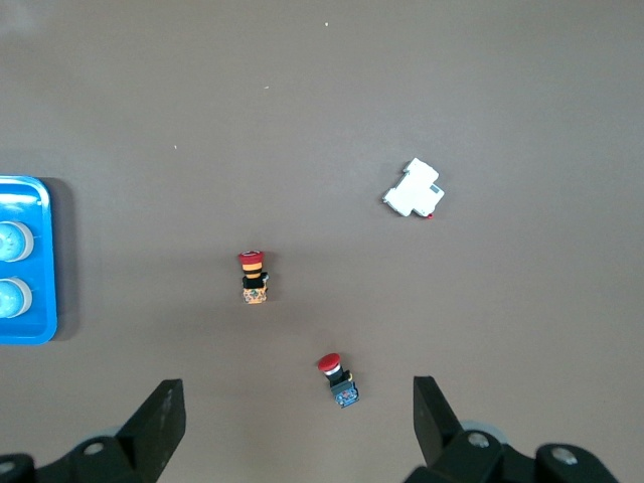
Depth estimate for pixel (260, 399), please.

roughly 25.1 inches

Checking: how far is pixel (592, 452) from pixel (260, 399)?

roughly 21.6 inches

Looking at this photo, what's the depth of pixel (283, 412)?

roughly 25.1 inches

Guess how far pixel (260, 60) is from the lens.

roughly 22.9 inches

I want to know how far pixel (592, 452) is from the camera.

roughly 24.8 inches

